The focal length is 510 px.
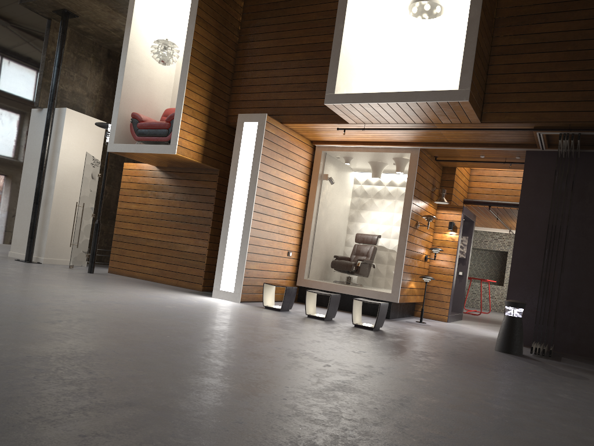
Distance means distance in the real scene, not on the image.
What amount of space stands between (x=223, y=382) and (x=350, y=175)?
326 inches

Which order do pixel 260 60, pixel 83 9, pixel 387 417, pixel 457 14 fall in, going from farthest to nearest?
pixel 83 9
pixel 260 60
pixel 457 14
pixel 387 417

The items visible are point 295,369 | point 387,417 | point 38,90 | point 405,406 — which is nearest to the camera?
point 387,417

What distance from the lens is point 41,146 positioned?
35.3 ft

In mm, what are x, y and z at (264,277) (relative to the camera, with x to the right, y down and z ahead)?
(-553, 491, 8828)

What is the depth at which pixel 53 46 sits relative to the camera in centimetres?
1087

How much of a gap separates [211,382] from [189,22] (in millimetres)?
6949

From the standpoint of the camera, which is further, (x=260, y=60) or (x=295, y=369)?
(x=260, y=60)

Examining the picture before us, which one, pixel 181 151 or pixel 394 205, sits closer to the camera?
pixel 181 151

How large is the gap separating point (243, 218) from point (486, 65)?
4241mm

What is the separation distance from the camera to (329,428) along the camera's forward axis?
2.66 m

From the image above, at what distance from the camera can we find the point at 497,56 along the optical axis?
7133mm

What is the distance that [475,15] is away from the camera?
21.0 ft

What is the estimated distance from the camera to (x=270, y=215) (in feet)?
28.8

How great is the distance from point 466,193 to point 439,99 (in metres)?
5.21

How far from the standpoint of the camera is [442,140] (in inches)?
330

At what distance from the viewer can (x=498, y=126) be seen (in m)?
7.22

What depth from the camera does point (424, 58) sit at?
27.7 ft

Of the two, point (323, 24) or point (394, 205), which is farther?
point (394, 205)

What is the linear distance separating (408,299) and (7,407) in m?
7.78

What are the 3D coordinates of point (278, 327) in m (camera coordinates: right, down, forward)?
(-0.22, 0.93, 6.05)

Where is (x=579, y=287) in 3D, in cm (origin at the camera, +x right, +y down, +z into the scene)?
(421, 57, 766)

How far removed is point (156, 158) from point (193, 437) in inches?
293
